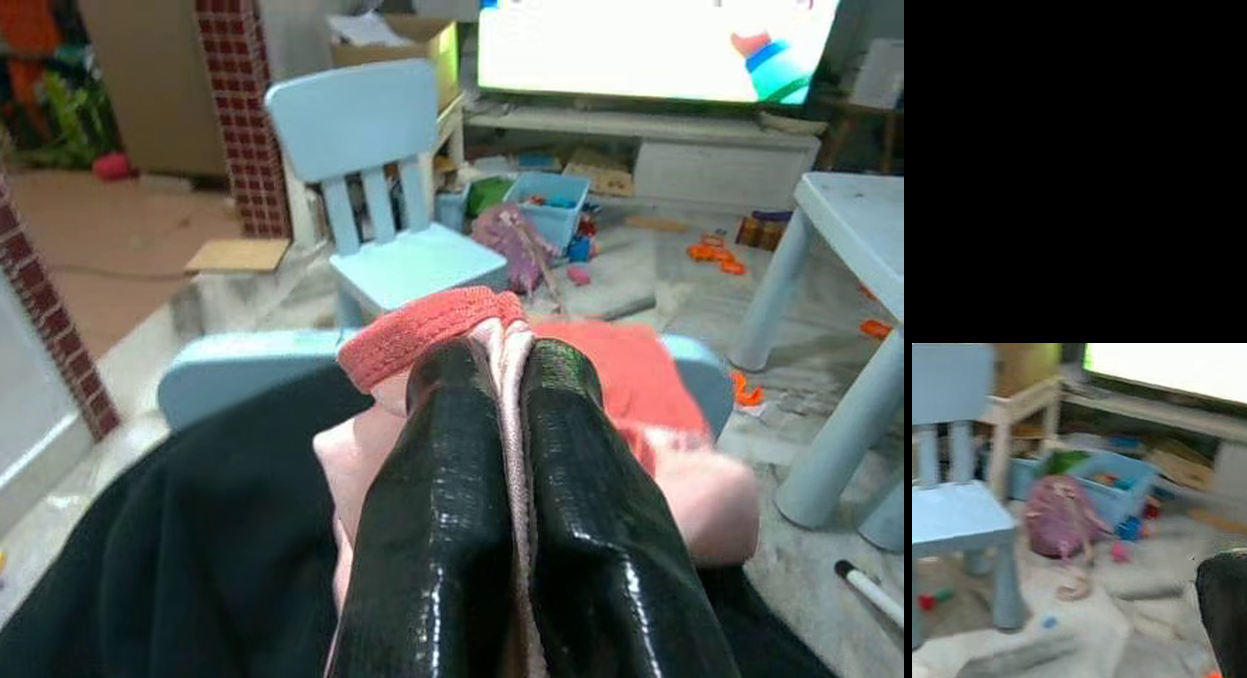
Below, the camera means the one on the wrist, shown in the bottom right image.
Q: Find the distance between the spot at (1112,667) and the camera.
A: 4.1 ft
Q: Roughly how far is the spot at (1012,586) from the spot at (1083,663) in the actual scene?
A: 0.8 ft
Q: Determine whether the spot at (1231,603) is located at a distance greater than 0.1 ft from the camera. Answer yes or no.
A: yes
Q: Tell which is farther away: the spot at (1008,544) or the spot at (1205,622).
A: the spot at (1008,544)
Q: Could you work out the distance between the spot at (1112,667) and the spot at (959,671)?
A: 1.2 ft
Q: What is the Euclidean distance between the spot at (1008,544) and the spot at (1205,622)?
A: 3.7 ft
